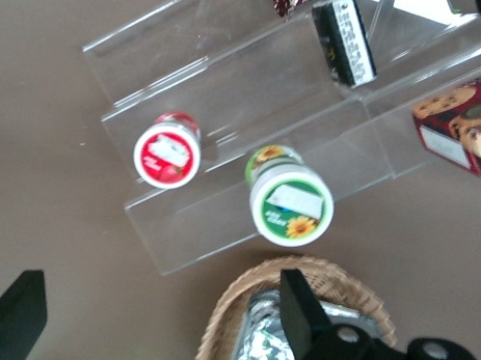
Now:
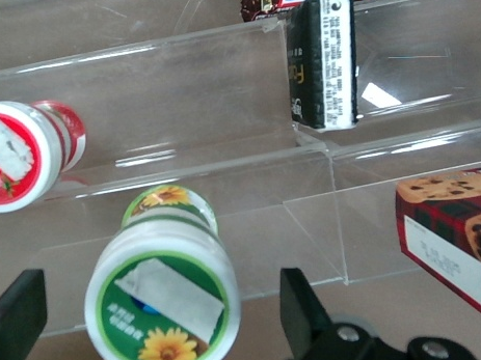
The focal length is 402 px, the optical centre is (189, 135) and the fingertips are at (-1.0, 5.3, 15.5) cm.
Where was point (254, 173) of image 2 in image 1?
[317, 124]
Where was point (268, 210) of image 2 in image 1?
[332, 143]
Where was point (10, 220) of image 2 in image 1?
[179, 191]
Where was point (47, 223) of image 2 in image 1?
[198, 187]
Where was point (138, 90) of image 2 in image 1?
[224, 89]
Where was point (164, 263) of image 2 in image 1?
[288, 186]
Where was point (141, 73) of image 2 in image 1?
[223, 77]
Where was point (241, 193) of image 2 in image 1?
[312, 138]
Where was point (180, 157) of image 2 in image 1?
[263, 125]
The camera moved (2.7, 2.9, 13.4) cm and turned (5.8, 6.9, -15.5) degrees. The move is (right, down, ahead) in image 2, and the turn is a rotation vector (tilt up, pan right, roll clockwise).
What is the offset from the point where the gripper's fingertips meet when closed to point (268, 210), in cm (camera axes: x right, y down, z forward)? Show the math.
Match in image 1: (332, 143)
Lens distortion: small
Corrected for the turn = (332, 143) rotated by (-5.8, -6.9, 15.5) degrees = (269, 213)
Disparity in y = 213 − 210 = 3 px, too small to triangulate
Depth ≈ 22.1 cm
Right of the camera = (x − centre x) × depth ÷ focal length = (268 − 189) × 22.1 ÷ 402 = 4.3 cm
Down from the camera = (y − centre y) × depth ÷ focal length = (210 − 135) × 22.1 ÷ 402 = 4.1 cm
Offset = (right, down, depth) − fingertips = (4.3, 4.1, 22.1) − (-1.0, 5.3, 15.5) = (5.3, -1.2, 6.6) cm
Is that point where the fingertips would close? no
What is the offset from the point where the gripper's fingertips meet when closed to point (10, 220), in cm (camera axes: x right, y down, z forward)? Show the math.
Match in image 1: (179, 191)
Lens distortion: small
Corrected for the turn = (179, 191) rotated by (-5.8, -6.9, 15.5) degrees = (109, 222)
Disparity in x = 109 − 10 = 99 px
Pixels from centre = 109 − 189 = -80 px
Depth = (focal length × move right − pixels from centre × move ahead) ÷ disparity = (402 × 2.7 − (-80) × 13.4) ÷ 99 = (1085.4 − (-1072)) ÷ 99 = 2157.4 ÷ 99 = 21.8 cm
Right of the camera = (x − centre x) × depth ÷ focal length = (10 − 189) × 21.8 ÷ 402 = -9.7 cm
Down from the camera = (y − centre y) × depth ÷ focal length = (220 − 135) × 21.8 ÷ 402 = 4.6 cm
Offset = (right, down, depth) − fingertips = (-9.7, 4.6, 21.8) − (-1.0, 5.3, 15.5) = (-8.7, -0.7, 6.3) cm
Is that point where the fingertips would close? no
